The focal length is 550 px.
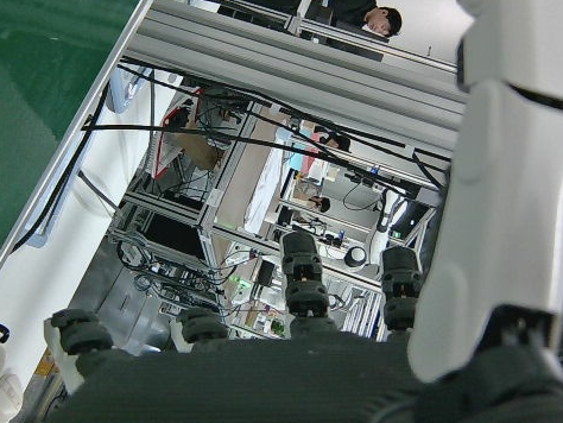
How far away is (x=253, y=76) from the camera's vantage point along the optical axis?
51.0cm

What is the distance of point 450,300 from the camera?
4.10 inches

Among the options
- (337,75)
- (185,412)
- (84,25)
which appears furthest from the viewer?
(337,75)

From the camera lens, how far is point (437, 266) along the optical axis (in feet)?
0.36

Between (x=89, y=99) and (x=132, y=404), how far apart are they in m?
0.28

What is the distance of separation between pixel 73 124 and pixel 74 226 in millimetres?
737

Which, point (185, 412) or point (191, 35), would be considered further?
point (191, 35)

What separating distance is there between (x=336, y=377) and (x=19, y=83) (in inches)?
9.36

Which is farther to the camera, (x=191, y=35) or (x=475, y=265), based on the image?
(x=191, y=35)

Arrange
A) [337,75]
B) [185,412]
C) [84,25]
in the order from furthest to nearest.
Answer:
[337,75], [84,25], [185,412]

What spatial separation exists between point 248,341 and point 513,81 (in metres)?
0.08

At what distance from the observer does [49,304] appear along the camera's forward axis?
1.02 metres

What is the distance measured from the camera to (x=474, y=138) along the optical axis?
11.0cm

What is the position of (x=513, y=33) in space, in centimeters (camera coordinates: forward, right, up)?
(13.4, 5.6, 4.3)

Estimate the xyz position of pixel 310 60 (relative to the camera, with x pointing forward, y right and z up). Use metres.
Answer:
(0.514, 0.027, 0.143)

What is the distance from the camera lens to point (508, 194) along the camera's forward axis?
0.10 m

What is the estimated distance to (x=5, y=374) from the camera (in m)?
0.94

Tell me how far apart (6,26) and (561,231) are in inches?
9.80

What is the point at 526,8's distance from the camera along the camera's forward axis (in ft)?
0.46

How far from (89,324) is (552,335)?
0.17 m

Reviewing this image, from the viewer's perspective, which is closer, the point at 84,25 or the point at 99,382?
the point at 99,382

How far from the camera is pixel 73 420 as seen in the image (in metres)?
0.10

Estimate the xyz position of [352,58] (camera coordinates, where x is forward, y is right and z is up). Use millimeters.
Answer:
(519, 67, 145)
